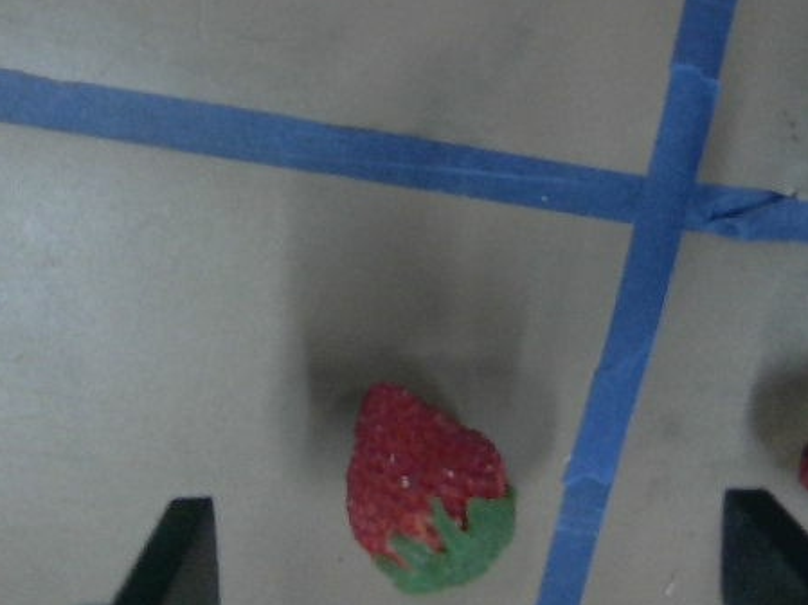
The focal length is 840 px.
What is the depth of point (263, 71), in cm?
15.7
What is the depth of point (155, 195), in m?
0.16
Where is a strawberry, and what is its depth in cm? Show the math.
Location: (427, 496)
Edges: (430, 406), (430, 591)
Span in the image = 591 - 406 = 185 px
Actual span: about 3.3 cm
Depth = focal length * actual span / span in the image = 840 * 3.3 / 185 = 15.0 cm
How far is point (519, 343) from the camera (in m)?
0.17
